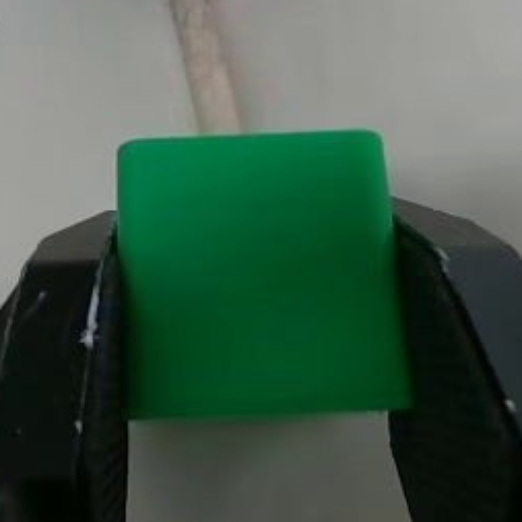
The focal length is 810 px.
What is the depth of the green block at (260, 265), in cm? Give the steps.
Real size ≈ 2.8 cm
Edges: (254, 135), (269, 415)
Apparent size = √((269 − 254)² + (415 − 135)²) = 280 px
Depth = focal length × real size / apparent size = 810 × 2.8 / 280 = 8.1 cm
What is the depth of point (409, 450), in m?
0.079
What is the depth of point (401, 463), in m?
0.082
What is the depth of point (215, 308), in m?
0.079
